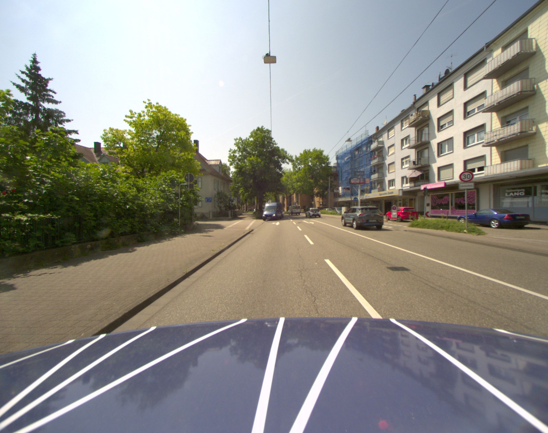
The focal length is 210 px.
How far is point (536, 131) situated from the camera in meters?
14.1

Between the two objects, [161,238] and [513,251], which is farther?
[161,238]

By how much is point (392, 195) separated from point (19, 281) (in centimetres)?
3470

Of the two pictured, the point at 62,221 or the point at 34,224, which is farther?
the point at 62,221

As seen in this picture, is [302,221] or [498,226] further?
[302,221]

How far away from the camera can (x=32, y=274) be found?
223 inches

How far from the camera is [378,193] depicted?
114 feet

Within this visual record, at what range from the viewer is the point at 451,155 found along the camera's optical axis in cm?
2194

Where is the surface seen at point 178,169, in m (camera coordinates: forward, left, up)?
(21.85, 9.57, 4.75)

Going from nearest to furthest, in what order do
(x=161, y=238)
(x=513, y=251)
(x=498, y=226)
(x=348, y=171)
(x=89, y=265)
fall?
(x=89, y=265)
(x=513, y=251)
(x=161, y=238)
(x=498, y=226)
(x=348, y=171)

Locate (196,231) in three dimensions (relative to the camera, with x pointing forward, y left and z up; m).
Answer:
(15.88, 5.64, -1.05)

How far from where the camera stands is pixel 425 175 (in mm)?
27233

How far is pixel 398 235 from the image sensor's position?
11982 mm

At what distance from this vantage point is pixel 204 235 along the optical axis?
13225 mm

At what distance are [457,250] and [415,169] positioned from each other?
2431 cm

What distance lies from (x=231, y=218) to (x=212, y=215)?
2.71m

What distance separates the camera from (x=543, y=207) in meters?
14.1

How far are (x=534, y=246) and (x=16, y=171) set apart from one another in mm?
18085

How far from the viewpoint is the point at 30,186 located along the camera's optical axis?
7673 mm

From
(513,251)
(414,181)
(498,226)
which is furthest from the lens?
(414,181)

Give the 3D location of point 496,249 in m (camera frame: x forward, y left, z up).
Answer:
(7.51, -8.10, -1.20)

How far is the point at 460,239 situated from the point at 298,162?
186 feet

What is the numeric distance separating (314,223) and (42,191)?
61.5 ft
